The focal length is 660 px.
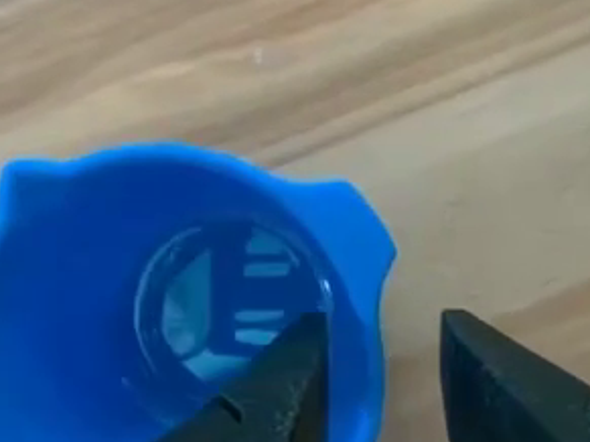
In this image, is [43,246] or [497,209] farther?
[497,209]

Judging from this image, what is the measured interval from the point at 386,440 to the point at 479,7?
0.339 ft

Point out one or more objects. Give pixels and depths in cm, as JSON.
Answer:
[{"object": "dark blue cup", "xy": [134, 325], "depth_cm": 15.6}]

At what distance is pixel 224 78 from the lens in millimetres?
156

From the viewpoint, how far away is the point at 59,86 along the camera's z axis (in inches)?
6.40

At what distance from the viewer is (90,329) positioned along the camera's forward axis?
144mm

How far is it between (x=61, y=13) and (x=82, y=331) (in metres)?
0.08

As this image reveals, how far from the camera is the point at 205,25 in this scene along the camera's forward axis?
0.16 meters

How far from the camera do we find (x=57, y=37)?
0.16m

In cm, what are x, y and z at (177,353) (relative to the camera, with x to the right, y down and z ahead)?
(-2.8, 3.2, 16.0)

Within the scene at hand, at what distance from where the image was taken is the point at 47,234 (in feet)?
0.40

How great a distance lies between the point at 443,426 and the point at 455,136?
6.8cm

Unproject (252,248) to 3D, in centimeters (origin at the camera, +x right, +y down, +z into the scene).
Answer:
(-1.0, 0.6, 15.5)

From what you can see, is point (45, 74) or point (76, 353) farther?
point (45, 74)

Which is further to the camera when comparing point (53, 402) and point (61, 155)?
point (61, 155)

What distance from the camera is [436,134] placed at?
15.0cm

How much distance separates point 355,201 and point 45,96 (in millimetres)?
95

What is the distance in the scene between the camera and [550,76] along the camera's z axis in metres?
0.14
